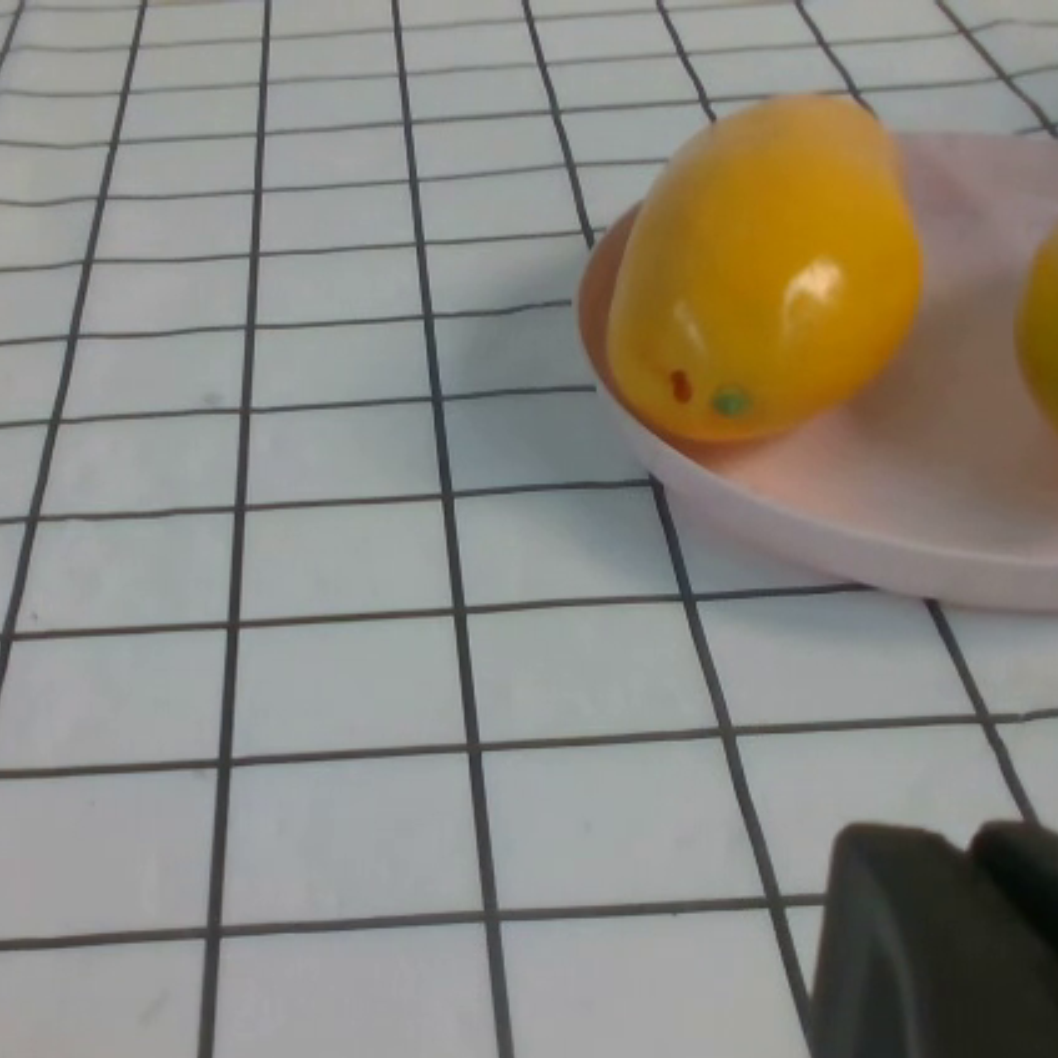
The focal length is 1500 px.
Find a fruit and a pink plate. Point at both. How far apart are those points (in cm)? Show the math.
Fruit: pixel (769, 273), depth: about 30.5 cm
Pink plate: pixel (936, 487), depth: about 33.5 cm
Gap across the image: about 6.1 cm
Depth gap = 33.5 - 30.5 = 3.0 cm
Total distance = sqrt(gap across the image^2 + depth gap^2) = sqrt(6.1^2 + 3.0^2) = 6.8 cm
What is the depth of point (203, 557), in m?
0.340
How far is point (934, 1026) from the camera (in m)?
0.082
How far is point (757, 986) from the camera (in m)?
0.249
